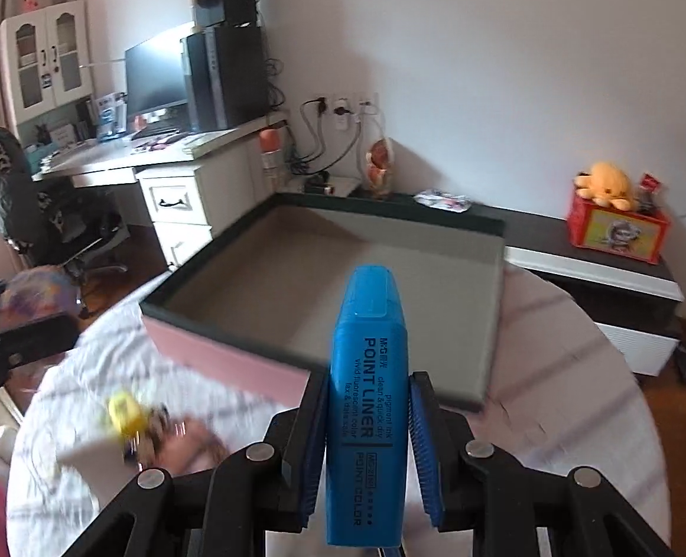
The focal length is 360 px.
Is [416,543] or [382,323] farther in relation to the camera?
[416,543]

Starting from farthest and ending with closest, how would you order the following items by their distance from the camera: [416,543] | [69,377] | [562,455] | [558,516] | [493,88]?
[493,88], [69,377], [562,455], [416,543], [558,516]

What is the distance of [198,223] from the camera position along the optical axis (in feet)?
3.618

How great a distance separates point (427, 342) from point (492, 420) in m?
0.087

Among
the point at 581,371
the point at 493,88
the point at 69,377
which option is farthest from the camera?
the point at 493,88

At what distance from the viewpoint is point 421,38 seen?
1.020m

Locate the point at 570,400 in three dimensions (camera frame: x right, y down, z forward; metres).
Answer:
(0.171, 0.092, 0.225)

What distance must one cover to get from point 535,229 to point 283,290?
1.019m

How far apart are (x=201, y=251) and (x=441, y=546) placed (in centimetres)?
32.2

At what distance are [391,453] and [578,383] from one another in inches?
8.80

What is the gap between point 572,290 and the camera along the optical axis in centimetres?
93.7

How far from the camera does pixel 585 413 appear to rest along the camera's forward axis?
0.213 meters

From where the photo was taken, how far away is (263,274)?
0.386 m

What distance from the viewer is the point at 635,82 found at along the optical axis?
776 mm

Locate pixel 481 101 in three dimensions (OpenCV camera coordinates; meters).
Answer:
(0.457, -0.604, 1.062)

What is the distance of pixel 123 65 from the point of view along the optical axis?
153.3 centimetres

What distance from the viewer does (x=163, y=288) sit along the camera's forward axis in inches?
11.91

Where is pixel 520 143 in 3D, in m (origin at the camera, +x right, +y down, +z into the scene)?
(0.599, -0.470, 1.085)

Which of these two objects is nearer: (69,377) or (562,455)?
(562,455)

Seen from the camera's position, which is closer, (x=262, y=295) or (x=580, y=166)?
(x=262, y=295)

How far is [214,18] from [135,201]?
1495mm

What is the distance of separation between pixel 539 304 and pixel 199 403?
0.318 meters

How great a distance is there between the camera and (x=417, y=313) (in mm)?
323
